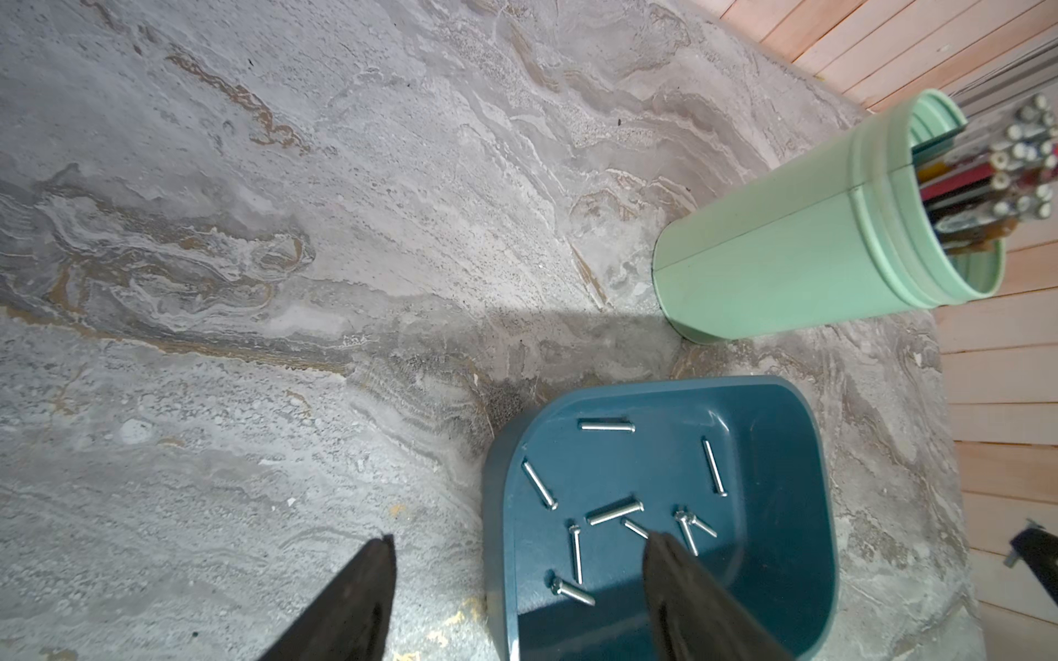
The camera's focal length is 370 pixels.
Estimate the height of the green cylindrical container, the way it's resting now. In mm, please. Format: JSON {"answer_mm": 152}
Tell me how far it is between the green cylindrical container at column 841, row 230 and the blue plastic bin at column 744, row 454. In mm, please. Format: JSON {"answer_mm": 178}
